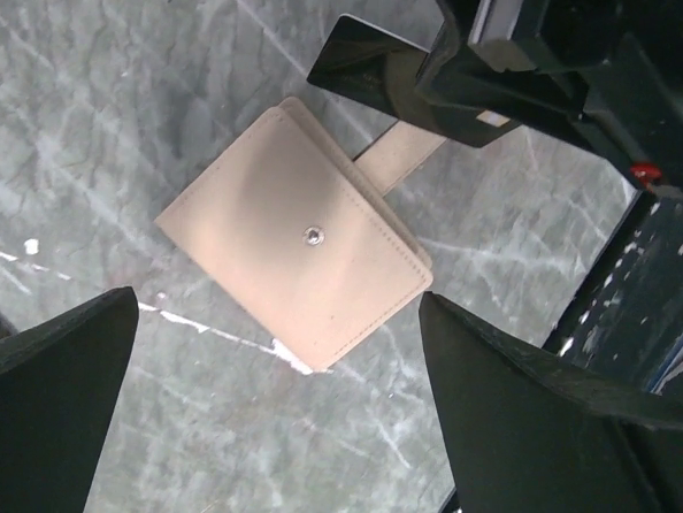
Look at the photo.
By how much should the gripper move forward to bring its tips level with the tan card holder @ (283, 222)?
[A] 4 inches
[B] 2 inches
[B] 2 inches
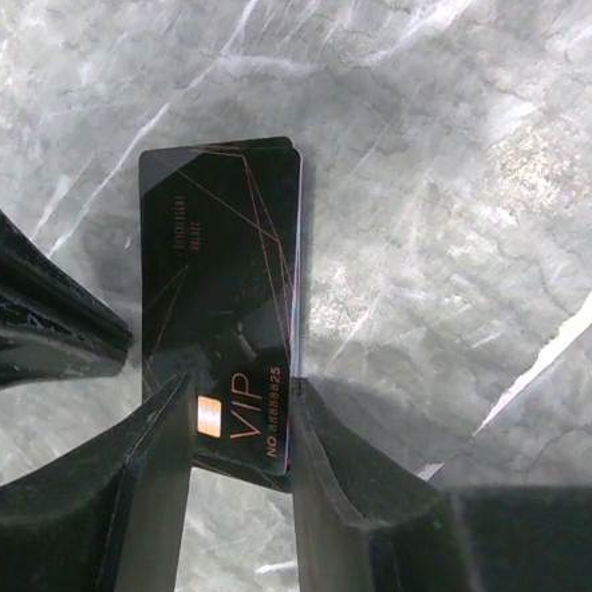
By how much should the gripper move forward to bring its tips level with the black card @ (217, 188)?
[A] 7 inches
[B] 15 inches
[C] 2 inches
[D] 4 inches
[C] 2 inches
